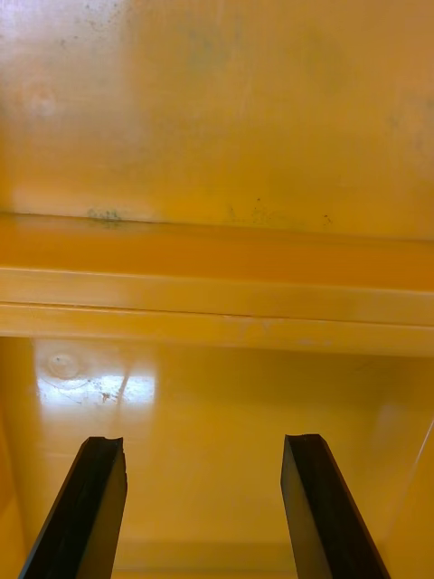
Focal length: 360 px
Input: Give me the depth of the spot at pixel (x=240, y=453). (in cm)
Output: ~25.5 cm
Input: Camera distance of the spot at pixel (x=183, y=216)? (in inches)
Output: ~7.5 in
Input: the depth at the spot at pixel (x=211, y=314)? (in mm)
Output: ~142 mm
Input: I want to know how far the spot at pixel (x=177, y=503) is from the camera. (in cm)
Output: ~27.4 cm
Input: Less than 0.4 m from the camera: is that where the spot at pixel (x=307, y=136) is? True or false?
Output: true
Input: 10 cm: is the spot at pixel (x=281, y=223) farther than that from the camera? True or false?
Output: true
